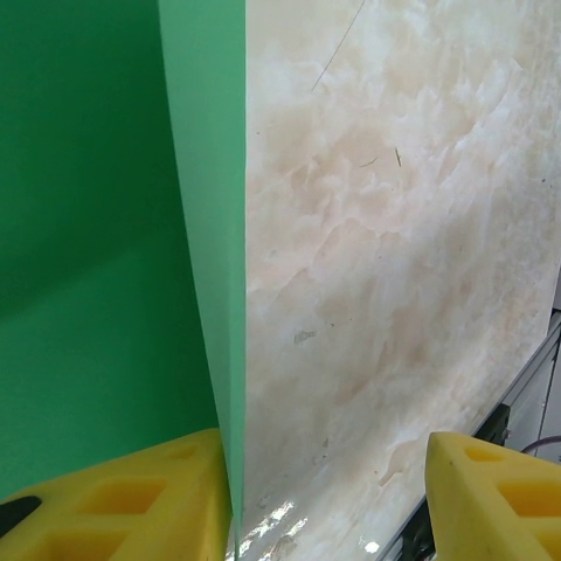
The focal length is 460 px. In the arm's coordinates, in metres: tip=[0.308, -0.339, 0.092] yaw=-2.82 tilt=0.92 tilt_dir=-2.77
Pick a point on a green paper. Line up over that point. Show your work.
Green paper: at (85, 371)
Going straight down, the gripper lands at: (142, 343)
Offset right in the picture ≈ -0.016 m
Offset up in the picture ≈ -0.001 m
Picture right, in the arm's axes = (cos(yaw), sin(yaw)) = (cos(-2.82), sin(-2.82)) = (-0.949, -0.316)
Picture up, in the arm's axes = (-sin(yaw), cos(yaw)) = (0.316, -0.949)
Move = offset right * picture right + offset up * picture up = -0.016 * (-0.949, -0.316) + (-0.001) * (0.316, -0.949) = (0.015, 0.006) m
Goal = tip + move = (0.308, -0.339) + (0.015, 0.006) = (0.323, -0.333) m
Distance to move = sqrt(0.015^2 + 0.006^2) = 0.016 m
Lined up before the move (within 0.02 m)? 0.016 < 0.02, so yes
